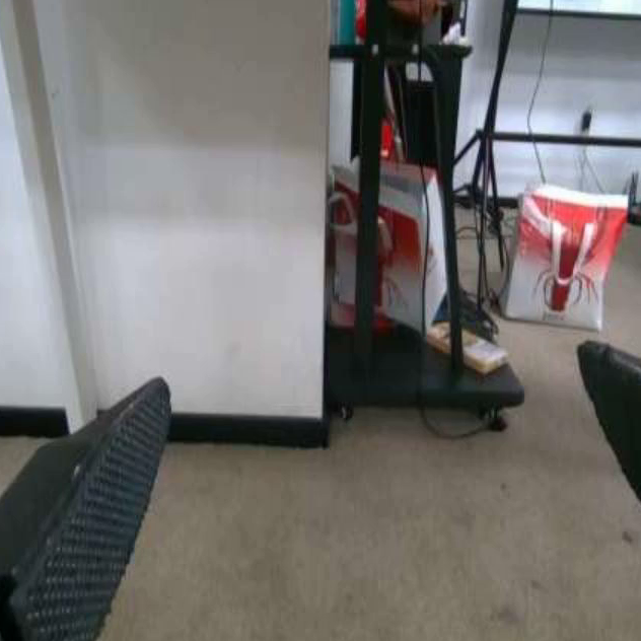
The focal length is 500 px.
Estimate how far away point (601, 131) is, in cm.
284.2
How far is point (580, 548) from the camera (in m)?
0.795
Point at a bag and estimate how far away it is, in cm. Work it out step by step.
Pixel: (568, 233)
Edge pixels: (513, 248), (609, 263)
Span in the image = sqrt((609 - 513)**2 + (263 - 248)**2) = 97 px
Physical span ~ 26.8 cm
Distance = focal length * physical span / span in the image = 500 * 26.8 / 97 = 138.1 cm
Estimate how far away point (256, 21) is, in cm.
75.4
